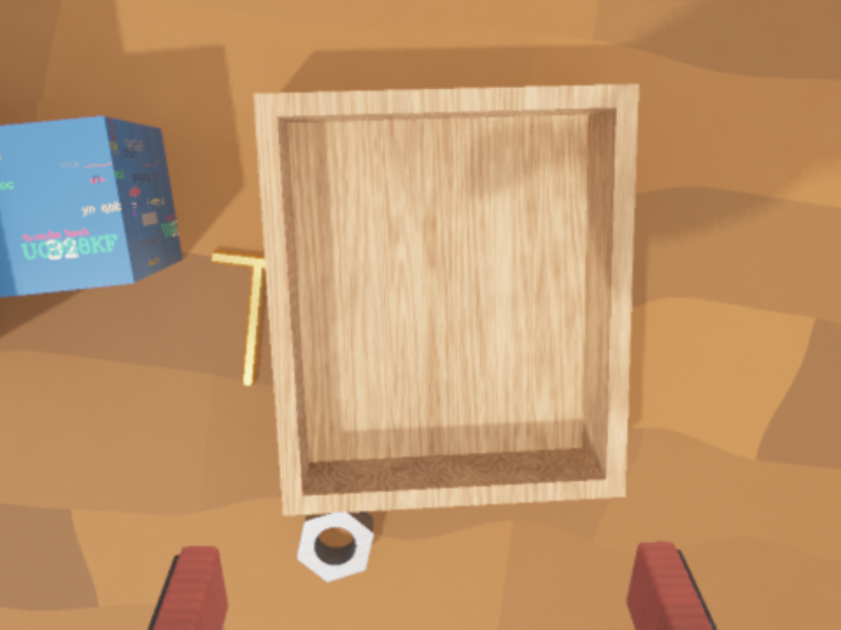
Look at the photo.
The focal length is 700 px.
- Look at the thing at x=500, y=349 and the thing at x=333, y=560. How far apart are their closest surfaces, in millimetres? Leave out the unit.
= 13
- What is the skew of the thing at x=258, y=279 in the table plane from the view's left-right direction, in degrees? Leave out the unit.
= 82
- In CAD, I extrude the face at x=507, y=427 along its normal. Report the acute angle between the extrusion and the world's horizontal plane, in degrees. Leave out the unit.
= 90
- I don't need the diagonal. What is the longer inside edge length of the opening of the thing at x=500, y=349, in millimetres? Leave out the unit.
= 153
